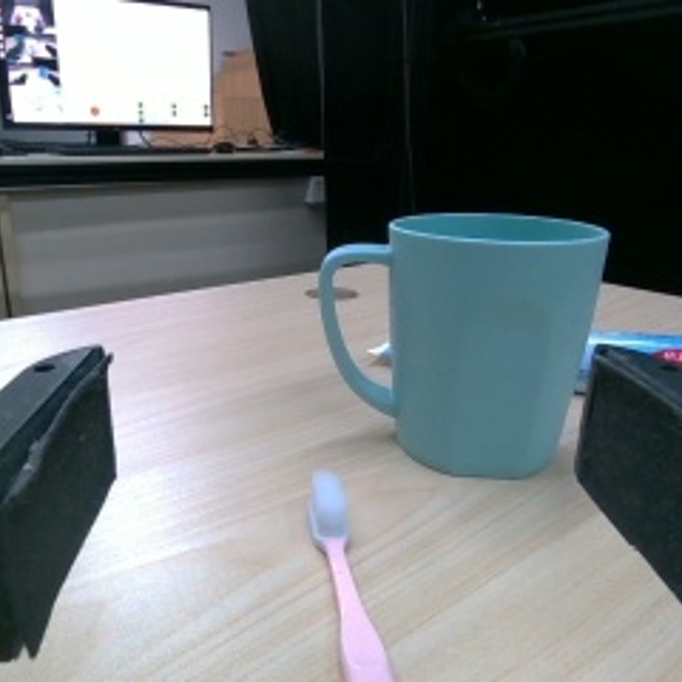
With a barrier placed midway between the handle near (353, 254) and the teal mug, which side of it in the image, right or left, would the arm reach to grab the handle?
Left.
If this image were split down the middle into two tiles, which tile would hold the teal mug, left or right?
Right.
